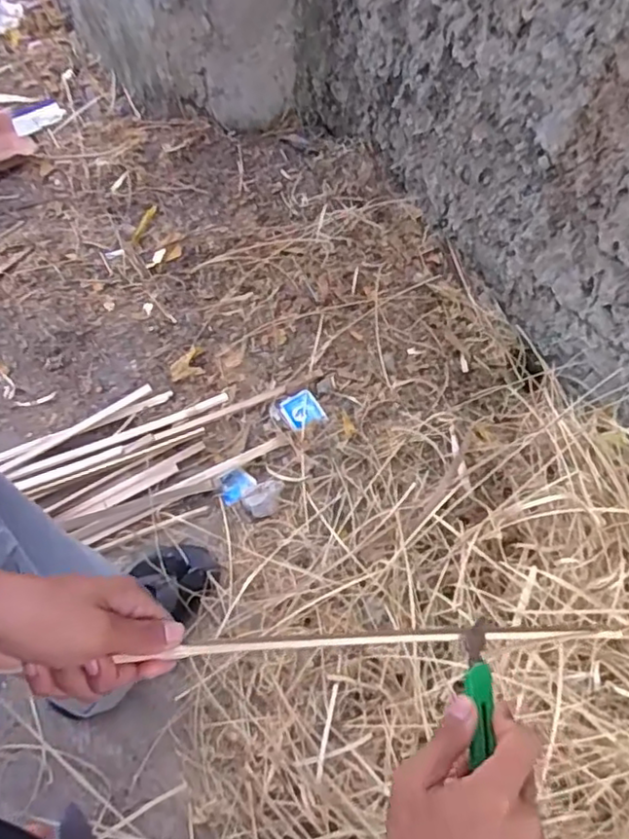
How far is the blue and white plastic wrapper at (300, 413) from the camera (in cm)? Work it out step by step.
Opposite edges: (283, 421), (319, 403)
Real size: about 6.6 cm
Size in the image = sqrt((319 - 283)^2 + (421 - 403)^2) = 40 px
Focal length: about 620 px
Depth = focal length * real size / size in the image = 620 * 6.6 / 40 = 102.3 cm
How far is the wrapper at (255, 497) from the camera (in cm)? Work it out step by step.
Opposite edges: (220, 486), (279, 503)
Real size: about 9.5 cm
Size in the image = sqrt((279 - 220)^2 + (503 - 486)^2) = 61 px
Depth = focal length * real size / size in the image = 620 * 9.5 / 61 = 96.6 cm
